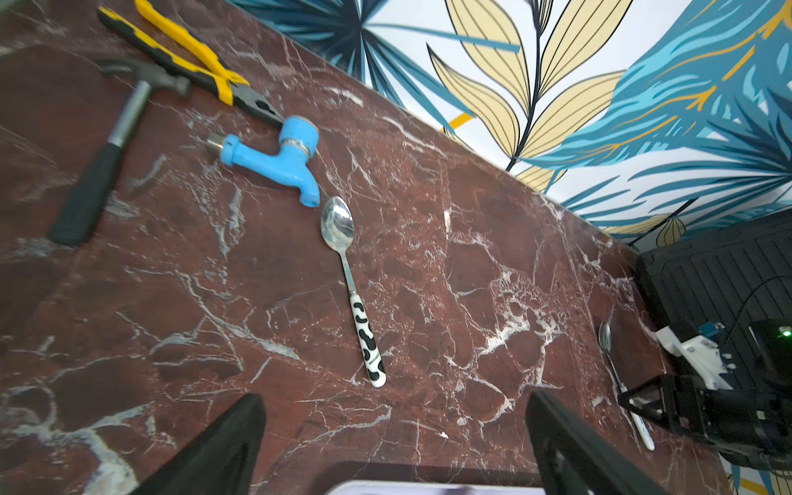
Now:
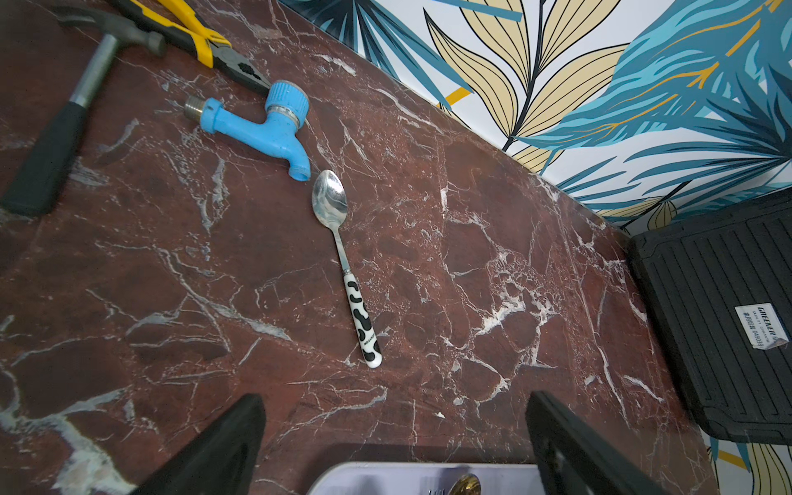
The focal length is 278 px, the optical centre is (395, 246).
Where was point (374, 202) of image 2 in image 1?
[380, 225]
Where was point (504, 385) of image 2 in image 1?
[508, 405]
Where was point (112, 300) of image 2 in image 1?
[138, 322]
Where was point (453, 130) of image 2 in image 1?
[457, 153]
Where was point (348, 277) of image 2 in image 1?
[354, 298]
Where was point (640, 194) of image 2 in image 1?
[647, 212]
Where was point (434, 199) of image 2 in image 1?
[438, 220]
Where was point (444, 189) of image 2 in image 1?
[448, 211]
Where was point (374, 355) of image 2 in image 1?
[378, 375]
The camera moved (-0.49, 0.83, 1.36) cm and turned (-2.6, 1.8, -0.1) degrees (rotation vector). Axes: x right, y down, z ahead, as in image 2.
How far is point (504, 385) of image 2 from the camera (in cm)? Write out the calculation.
Match in image 1: (508, 405)
Lens distortion: small, but non-square pixels can throw off triangulation
Depth ≈ 32.8 cm
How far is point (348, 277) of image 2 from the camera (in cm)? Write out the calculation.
Match in image 1: (354, 298)
Lens distortion: small
With the camera's turn undone = (354, 298) rotated by (2.6, -1.8, 0.1) degrees = (345, 285)
Parallax in y = 285 - 277 = 8 px, too small to triangulate
Depth ≈ 26.4 cm
